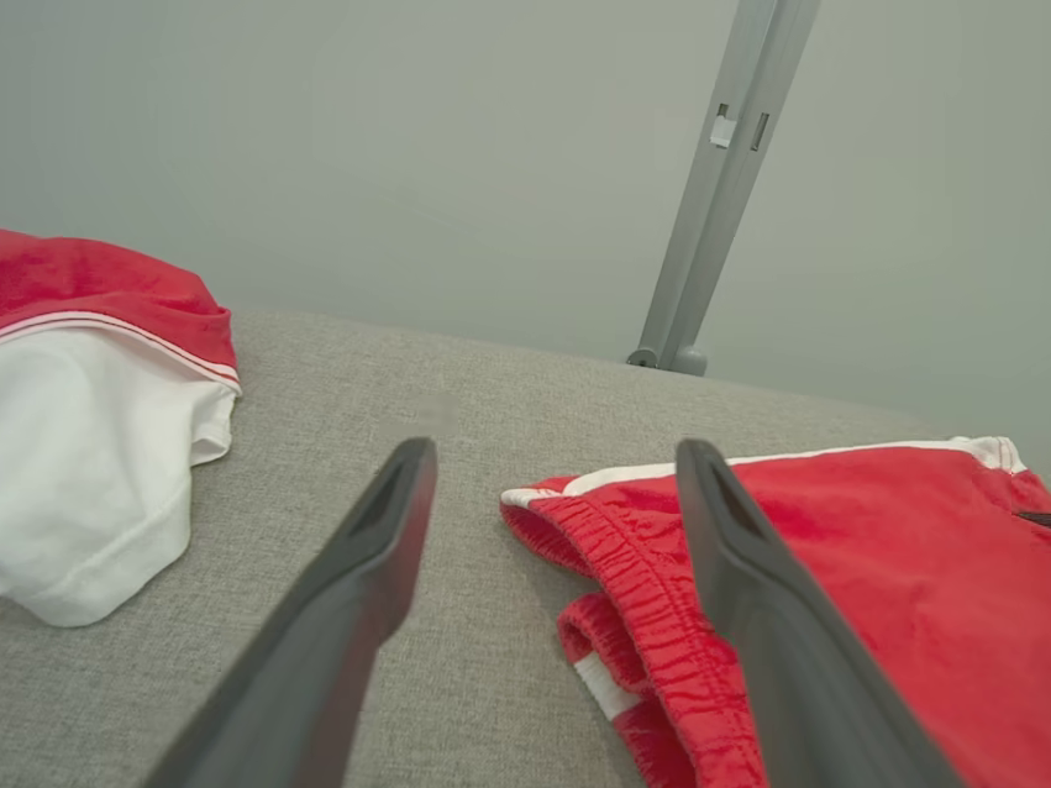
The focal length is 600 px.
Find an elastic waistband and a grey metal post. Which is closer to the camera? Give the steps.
Elastic waistband: at (635, 581), depth ≈ 17.6 cm
Grey metal post: at (724, 185), depth ≈ 61.2 cm
Depths: 17.6 < 61.2
Answer: elastic waistband
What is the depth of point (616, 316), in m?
0.690
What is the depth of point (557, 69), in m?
0.547
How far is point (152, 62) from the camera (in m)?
0.551
